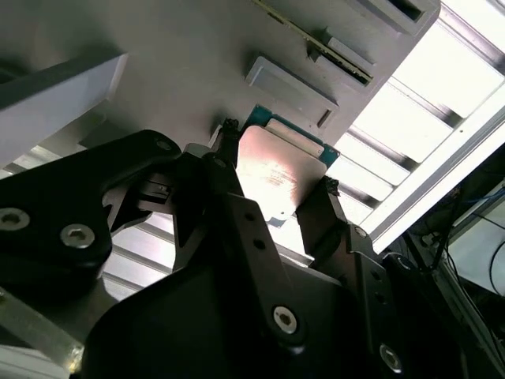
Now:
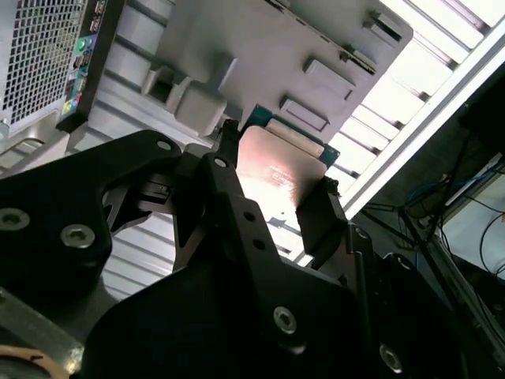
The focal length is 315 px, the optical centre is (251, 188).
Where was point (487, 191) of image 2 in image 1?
[499, 209]
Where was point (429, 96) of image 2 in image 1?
[462, 119]
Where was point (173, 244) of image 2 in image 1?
hidden
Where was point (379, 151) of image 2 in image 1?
[378, 201]
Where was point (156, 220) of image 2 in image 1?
hidden
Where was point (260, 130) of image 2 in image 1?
moved
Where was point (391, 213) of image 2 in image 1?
hidden
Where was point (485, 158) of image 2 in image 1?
[497, 171]
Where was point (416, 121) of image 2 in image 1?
[436, 158]
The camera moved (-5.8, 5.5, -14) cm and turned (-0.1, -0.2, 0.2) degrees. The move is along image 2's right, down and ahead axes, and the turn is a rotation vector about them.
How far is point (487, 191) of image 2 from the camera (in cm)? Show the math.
In image 1: (499, 209)
Lens distortion: small
Corrected for the turn = (499, 209) rotated by (0.1, 0.2, -0.2) degrees = (501, 208)
Disparity in y = 208 - 191 = 17 px
Pixels from centre = 208 - 188 = 20 px
Depth = (focal length * move down - pixels from centre * move ahead) / disparity = (315 * 5.5 - 20 * (-14)) / 17 = (1732.5 - (-280)) / 17 = 2012.5 / 17 = 118.4 cm
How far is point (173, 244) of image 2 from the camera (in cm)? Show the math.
In image 1: hidden, so can't triangulate
Depth by eye ~ 48.8 cm
